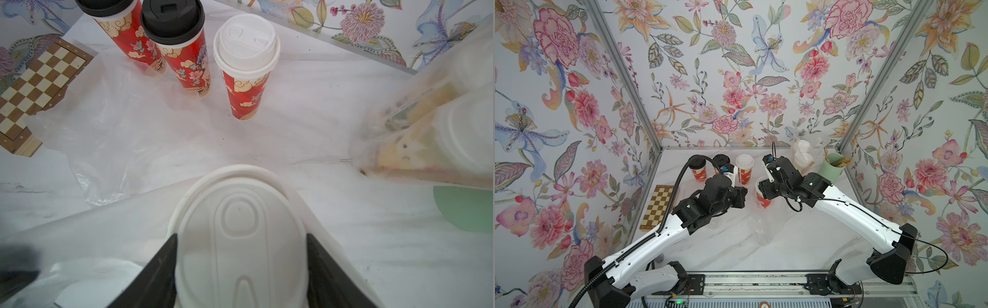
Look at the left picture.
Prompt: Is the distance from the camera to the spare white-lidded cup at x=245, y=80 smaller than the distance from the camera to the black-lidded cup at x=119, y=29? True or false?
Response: True.

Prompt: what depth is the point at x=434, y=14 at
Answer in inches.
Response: Maybe 13.8 in.

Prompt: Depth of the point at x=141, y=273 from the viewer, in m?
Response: That's 0.068 m.

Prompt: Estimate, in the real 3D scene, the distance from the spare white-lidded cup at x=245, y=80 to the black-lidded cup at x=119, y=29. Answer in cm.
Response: About 23.1 cm, straight-line.

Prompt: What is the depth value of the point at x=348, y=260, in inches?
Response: About 12.1 in from the camera.

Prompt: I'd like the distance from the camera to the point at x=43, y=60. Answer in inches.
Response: The camera is 15.6 in from the point at x=43, y=60.

